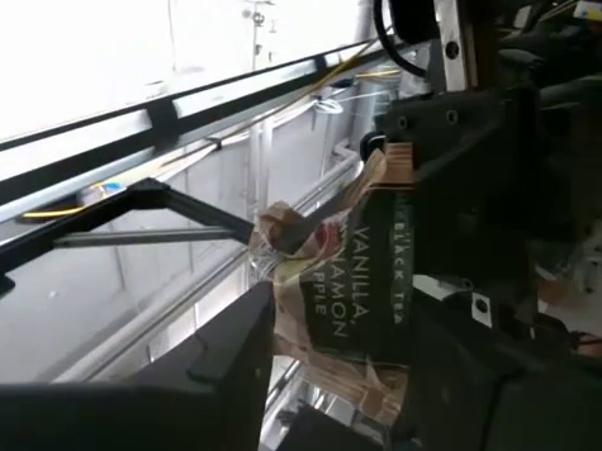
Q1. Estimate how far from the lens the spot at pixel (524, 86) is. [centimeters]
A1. about 12.9 centimeters

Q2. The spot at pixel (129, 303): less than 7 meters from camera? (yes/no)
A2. yes

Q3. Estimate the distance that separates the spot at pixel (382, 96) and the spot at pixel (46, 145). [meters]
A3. about 4.087 meters

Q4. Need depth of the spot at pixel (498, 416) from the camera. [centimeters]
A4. about 6.2 centimeters

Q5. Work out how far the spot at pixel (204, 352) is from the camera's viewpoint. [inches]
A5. about 2.6 inches

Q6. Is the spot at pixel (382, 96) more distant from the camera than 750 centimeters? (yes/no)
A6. no

